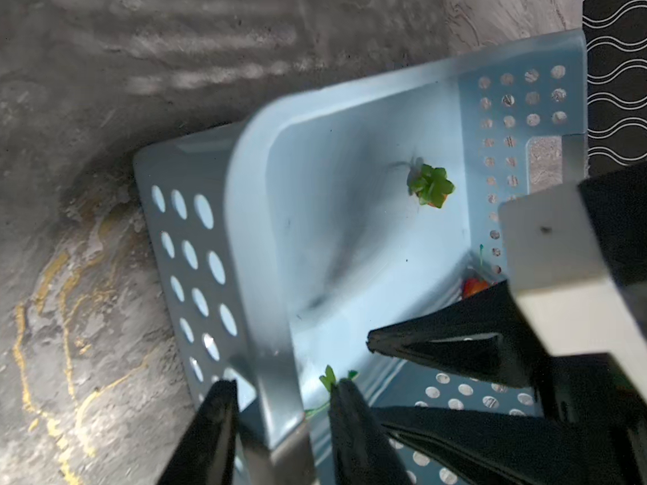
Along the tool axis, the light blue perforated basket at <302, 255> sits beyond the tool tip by 0.102 meters.
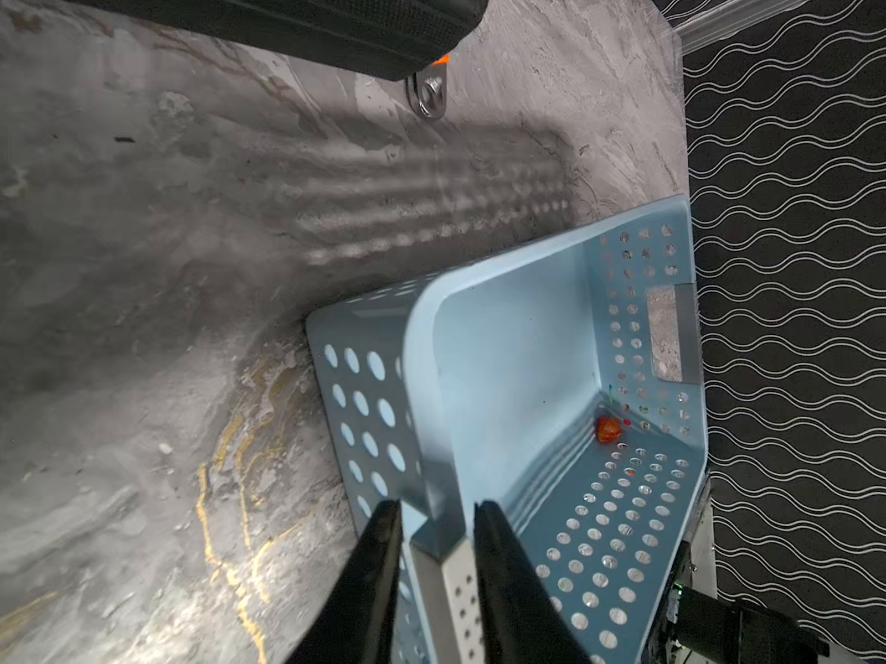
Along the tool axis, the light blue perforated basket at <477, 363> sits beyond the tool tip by 0.127 meters.
